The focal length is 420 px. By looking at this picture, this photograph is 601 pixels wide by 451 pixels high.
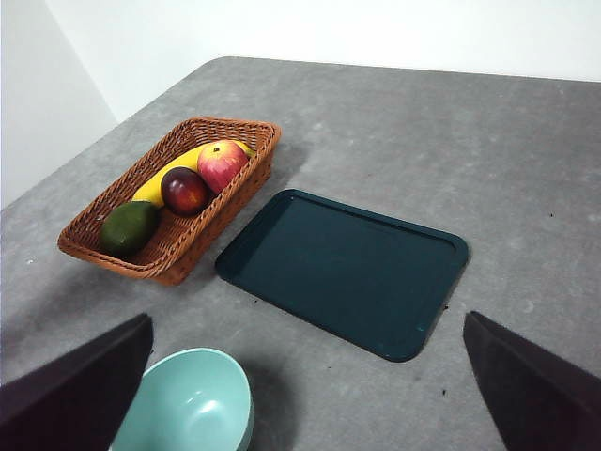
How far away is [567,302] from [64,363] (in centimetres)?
43.3

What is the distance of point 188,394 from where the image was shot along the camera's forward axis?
1.303ft

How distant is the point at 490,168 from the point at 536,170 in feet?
0.173

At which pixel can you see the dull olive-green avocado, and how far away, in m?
(128, 226), 0.546 m

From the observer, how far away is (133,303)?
51.9 cm

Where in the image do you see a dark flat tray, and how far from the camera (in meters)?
(343, 272), 0.480 meters

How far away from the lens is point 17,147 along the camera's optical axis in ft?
3.696

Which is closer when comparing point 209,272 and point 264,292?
point 264,292

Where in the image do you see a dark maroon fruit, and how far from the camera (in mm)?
(185, 191), 569 mm

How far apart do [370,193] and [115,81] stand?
1.030 m

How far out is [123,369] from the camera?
0.106 m

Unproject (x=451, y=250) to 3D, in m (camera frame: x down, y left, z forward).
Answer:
(0.029, -0.158, 0.469)

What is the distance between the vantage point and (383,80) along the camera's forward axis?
0.781 meters

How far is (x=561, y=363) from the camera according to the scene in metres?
0.090

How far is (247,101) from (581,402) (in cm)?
82.7

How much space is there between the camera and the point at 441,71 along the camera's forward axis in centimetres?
75.5

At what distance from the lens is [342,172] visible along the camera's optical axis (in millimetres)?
614

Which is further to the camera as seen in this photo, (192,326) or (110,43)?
(110,43)

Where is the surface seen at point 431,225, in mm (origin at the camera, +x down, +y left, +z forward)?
(1, -148, 507)

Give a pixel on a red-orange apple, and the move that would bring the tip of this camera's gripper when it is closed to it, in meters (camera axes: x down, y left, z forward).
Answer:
(223, 166), offset (-0.108, 0.117, 0.455)

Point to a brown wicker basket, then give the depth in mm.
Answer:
[246, 132], 655 mm

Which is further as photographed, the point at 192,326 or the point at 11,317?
the point at 11,317
